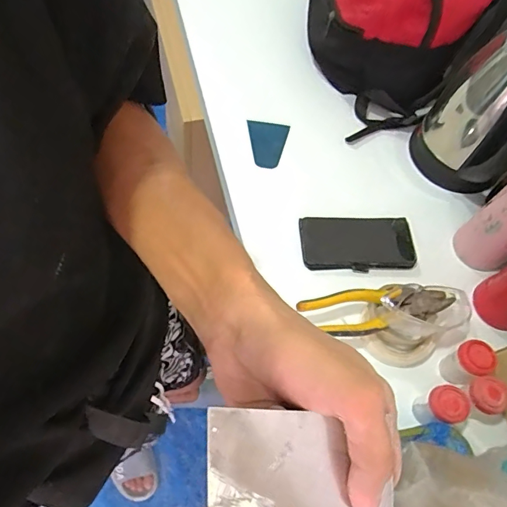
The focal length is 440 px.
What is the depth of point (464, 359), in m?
0.56
